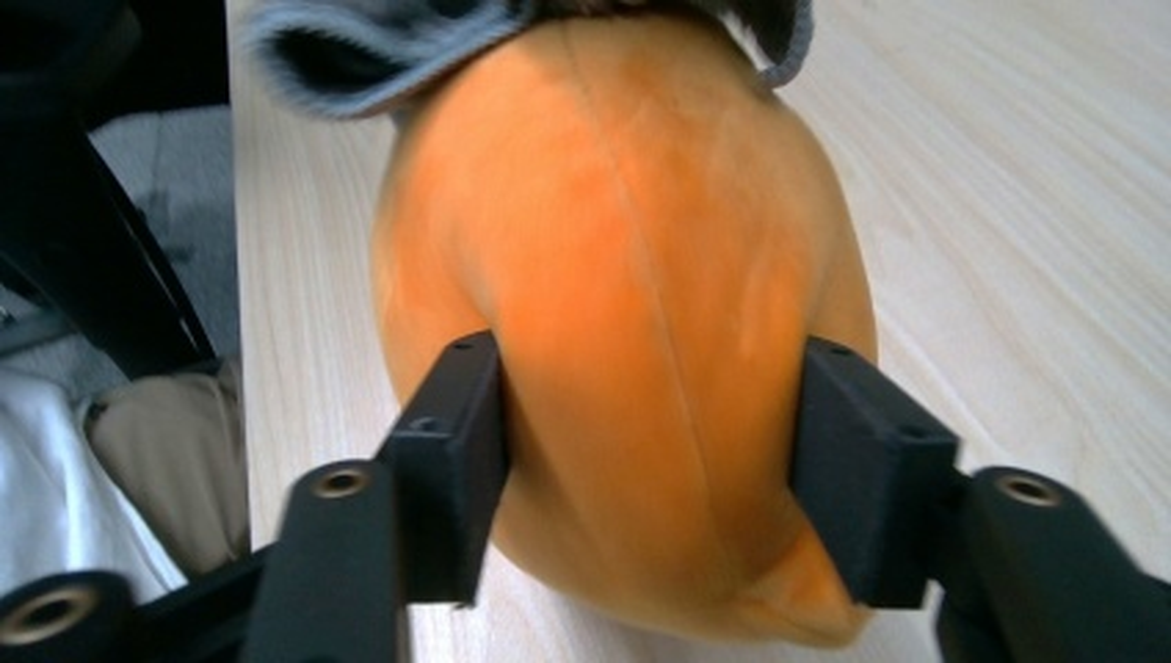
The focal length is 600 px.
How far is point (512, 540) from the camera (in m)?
0.10
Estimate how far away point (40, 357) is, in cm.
108.7
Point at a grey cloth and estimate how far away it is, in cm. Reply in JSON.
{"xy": [352, 53], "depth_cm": 12.4}
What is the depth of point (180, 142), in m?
1.40
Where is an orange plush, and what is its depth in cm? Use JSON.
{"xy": [611, 227], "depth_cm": 8.3}
